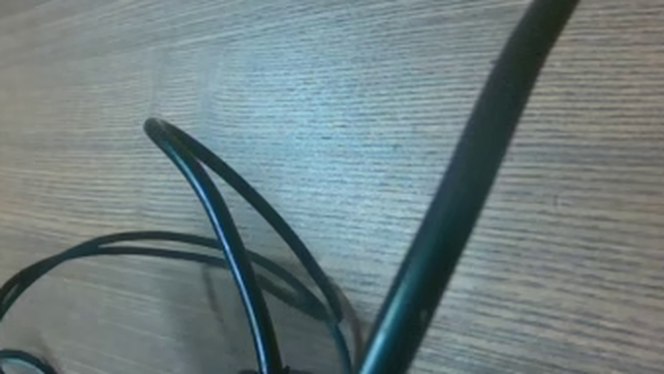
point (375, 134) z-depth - 23.2 centimetres
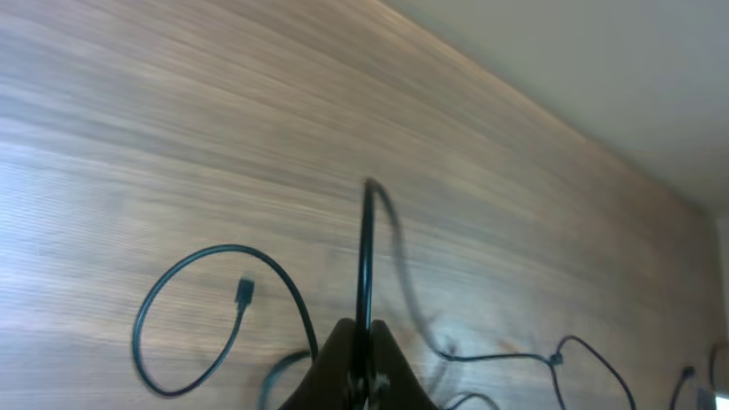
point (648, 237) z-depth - 65.0 centimetres
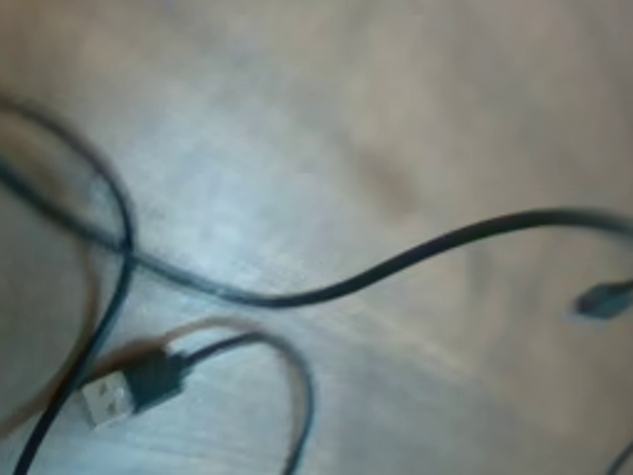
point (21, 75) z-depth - 17.1 centimetres
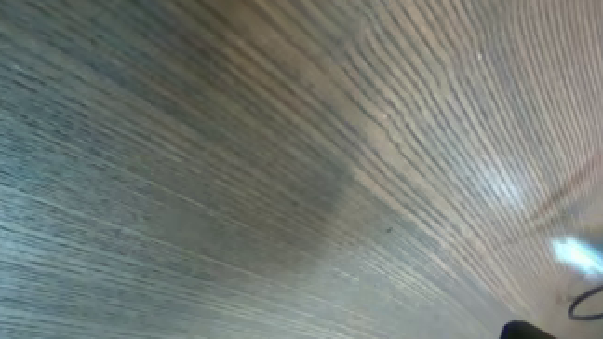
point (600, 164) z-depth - 30.7 centimetres
